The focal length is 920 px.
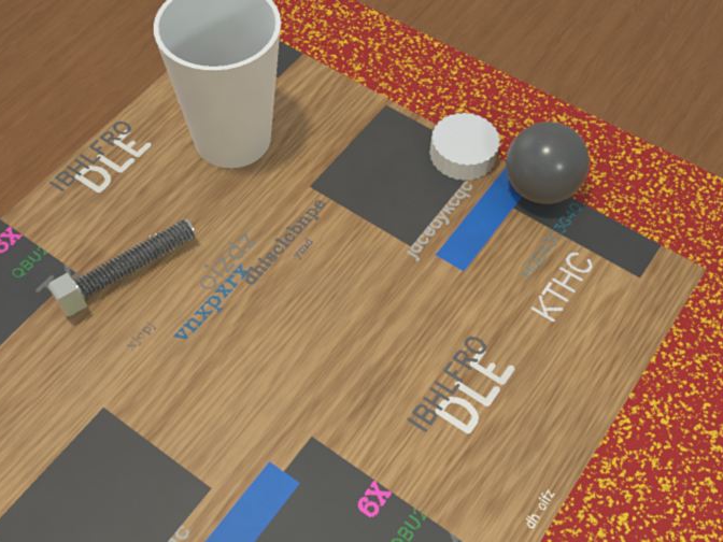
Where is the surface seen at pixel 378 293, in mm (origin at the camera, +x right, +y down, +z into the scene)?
(11, 15, 613)

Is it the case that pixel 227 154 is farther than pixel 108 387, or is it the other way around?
pixel 227 154

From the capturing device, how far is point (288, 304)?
0.606 metres

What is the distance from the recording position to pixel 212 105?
0.598 m

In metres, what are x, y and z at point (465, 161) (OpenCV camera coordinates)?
(0.073, -0.077, 0.652)

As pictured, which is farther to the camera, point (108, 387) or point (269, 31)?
point (269, 31)

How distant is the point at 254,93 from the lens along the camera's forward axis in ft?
1.966

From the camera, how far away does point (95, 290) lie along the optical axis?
59.3cm

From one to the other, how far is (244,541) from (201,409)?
0.087 metres

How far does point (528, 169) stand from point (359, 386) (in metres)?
0.184

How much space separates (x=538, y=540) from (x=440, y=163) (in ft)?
0.886

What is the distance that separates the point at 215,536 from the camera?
0.524m

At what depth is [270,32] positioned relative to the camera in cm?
61.1

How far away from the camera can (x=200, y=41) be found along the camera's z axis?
635 millimetres

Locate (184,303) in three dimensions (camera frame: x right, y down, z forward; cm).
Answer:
(-11.7, 2.2, 60.4)

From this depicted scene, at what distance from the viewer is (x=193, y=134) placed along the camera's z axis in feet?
2.126

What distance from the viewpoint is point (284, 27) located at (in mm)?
745

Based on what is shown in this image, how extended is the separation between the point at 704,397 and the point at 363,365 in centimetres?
21.3

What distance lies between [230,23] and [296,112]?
0.302 ft

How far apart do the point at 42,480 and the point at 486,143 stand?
37.2 centimetres
